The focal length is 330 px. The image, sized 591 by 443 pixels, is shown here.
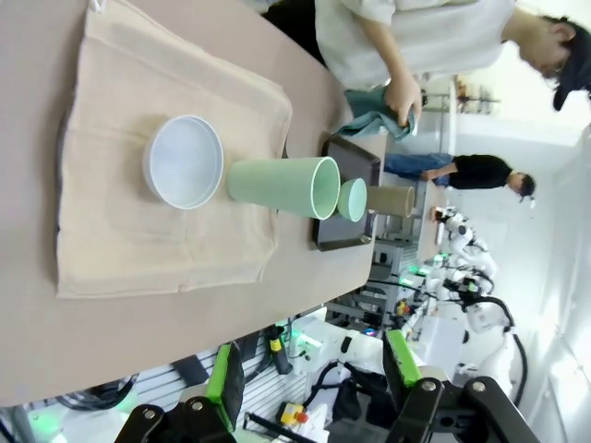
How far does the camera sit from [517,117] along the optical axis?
3.616m

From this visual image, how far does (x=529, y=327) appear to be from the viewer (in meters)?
3.890

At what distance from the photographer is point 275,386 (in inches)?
42.69

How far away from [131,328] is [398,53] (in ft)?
2.536

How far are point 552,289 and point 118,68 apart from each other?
5244 millimetres

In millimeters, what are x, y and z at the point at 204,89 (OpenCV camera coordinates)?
(-129, -213, 469)

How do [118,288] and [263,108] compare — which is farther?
[263,108]

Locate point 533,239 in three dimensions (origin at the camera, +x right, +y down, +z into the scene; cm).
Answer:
(342.8, 15.3, 384.4)

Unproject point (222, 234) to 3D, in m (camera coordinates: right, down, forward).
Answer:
(-0.115, 0.011, 0.565)

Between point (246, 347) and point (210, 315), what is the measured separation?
0.334 meters

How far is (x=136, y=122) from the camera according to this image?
377 millimetres

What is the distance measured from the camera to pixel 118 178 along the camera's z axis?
1.210 feet

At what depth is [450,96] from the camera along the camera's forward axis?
3.870m

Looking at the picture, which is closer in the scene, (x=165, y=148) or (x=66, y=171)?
(x=66, y=171)

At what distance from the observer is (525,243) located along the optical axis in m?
3.900

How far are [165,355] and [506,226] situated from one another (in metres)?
4.803

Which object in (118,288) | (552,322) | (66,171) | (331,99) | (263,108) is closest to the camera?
(66,171)

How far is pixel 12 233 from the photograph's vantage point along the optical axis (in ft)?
0.851

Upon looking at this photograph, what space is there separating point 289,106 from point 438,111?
4073 millimetres

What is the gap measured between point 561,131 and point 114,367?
510.0 cm

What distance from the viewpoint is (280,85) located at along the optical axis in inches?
26.78

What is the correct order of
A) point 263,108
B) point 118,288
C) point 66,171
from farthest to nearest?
point 263,108 → point 118,288 → point 66,171
